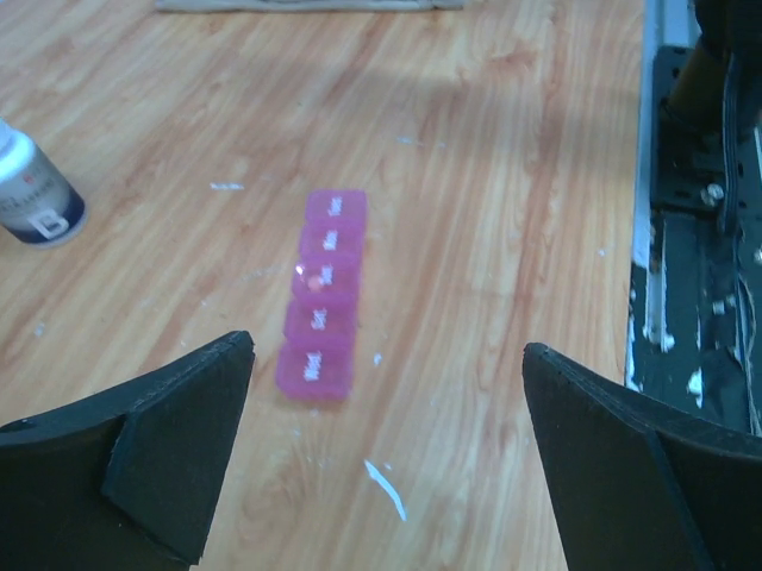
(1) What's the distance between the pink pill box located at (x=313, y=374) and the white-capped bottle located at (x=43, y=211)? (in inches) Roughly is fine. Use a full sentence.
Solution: The Euclidean distance from the pink pill box located at (x=313, y=374) to the white-capped bottle located at (x=43, y=211) measures 9 inches.
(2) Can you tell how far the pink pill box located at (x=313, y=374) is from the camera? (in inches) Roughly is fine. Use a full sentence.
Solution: The depth of the pink pill box located at (x=313, y=374) is 10 inches.
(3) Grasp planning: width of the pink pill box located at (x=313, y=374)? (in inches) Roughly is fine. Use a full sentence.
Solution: The real width of the pink pill box located at (x=313, y=374) is roughly 1 inch.
